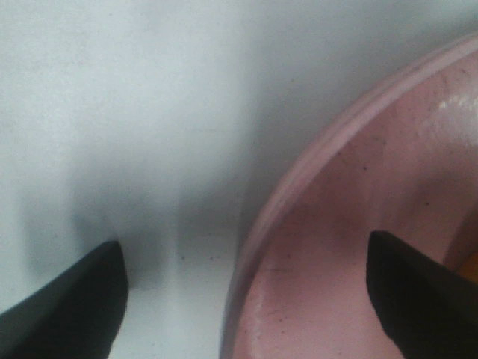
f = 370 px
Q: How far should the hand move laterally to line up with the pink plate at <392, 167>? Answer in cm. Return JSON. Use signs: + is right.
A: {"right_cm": 4.5}
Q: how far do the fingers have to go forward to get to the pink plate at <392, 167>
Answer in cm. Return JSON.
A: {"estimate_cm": 1.7}
